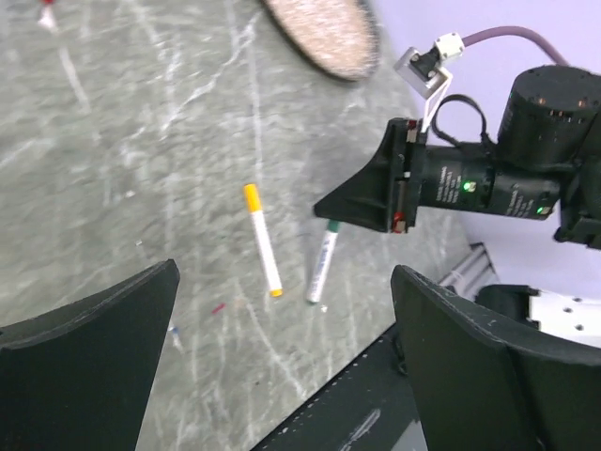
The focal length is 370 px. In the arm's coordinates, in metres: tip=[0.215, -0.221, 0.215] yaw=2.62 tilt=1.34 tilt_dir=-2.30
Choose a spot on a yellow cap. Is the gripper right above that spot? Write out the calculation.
Yellow cap: at (251, 192)
Spot straight below the gripper: (127, 320)
Error right in the image ≈ 0.099 m
Error up in the image ≈ 0.143 m
Image right, in the arm's axes = (cos(yaw), sin(yaw)) = (cos(2.62), sin(2.62)) = (-0.867, 0.498)
Image up, in the arm's axes = (-sin(yaw), cos(yaw)) = (-0.498, -0.867)
Move = error right × image right + error up × image up = 0.099 × (-0.867, 0.498) + 0.143 × (-0.498, -0.867) = (-0.157, -0.075) m
Target = tip + move = (0.215, -0.221) + (-0.157, -0.075) = (0.058, -0.296) m
Distance to move = √((-0.157)² + (-0.075)²) = 0.174 m
Lined up (within 0.02 m)? 0.174 ≥ 0.02, so no
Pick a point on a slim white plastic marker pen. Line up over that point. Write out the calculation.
Slim white plastic marker pen: at (264, 244)
Spot straight below the gripper: (127, 320)
Error right in the image ≈ 0.121 m
Error up in the image ≈ 0.089 m
Image right, in the arm's axes = (cos(yaw), sin(yaw)) = (cos(2.62), sin(2.62)) = (-0.867, 0.498)
Image up, in the arm's axes = (-sin(yaw), cos(yaw)) = (-0.498, -0.867)
Move = error right × image right + error up × image up = 0.121 × (-0.867, 0.498) + 0.089 × (-0.498, -0.867) = (-0.149, -0.017) m
Target = tip + move = (0.215, -0.221) + (-0.149, -0.017) = (0.066, -0.238) m
Distance to move = √((-0.149)² + (-0.017)²) = 0.150 m
Lined up to begin with (within 0.02 m)? 0.150 ≥ 0.02, so no
